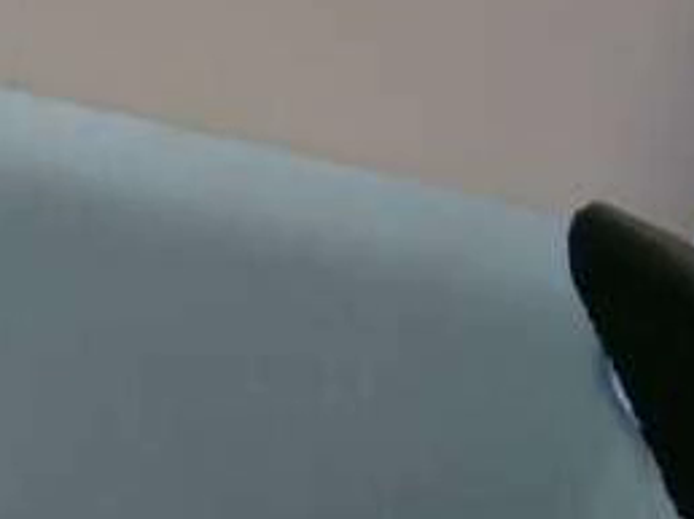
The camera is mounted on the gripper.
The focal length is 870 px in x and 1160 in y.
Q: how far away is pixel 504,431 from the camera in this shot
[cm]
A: 79.0 centimeters.
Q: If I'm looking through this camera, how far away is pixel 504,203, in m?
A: 0.863 meters.
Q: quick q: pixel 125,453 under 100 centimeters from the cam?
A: Yes.
